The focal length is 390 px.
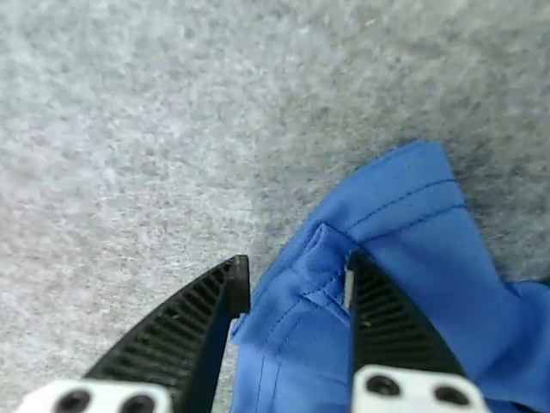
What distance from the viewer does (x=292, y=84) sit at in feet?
0.348

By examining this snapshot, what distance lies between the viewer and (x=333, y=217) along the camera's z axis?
0.384ft

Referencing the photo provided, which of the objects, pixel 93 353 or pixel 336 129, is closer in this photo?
pixel 336 129

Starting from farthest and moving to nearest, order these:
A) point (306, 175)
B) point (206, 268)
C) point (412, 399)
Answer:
point (206, 268)
point (306, 175)
point (412, 399)

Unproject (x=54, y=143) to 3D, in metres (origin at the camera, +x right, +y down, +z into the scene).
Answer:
(-0.063, -0.018, 0.118)

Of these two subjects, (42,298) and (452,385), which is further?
(42,298)

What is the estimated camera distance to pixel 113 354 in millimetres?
87

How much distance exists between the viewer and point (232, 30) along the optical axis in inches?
3.93

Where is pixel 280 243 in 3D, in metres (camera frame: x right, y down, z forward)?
(0.005, 0.014, 0.132)

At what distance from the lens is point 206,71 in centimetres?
10.5

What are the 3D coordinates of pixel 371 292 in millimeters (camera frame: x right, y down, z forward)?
(29, 24, 106)

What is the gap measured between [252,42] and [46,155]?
2.81 inches

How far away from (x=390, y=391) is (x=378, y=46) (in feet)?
0.263

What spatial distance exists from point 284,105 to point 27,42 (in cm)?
7.0

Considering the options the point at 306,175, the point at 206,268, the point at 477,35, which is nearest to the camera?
the point at 477,35

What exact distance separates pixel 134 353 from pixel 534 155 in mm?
120

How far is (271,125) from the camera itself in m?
0.112

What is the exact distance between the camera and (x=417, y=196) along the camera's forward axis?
4.25 inches

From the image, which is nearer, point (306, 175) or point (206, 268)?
point (306, 175)

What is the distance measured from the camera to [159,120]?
11.2 centimetres

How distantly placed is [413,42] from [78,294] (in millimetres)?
143

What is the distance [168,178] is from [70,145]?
1.18 inches

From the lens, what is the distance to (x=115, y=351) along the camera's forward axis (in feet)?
0.287
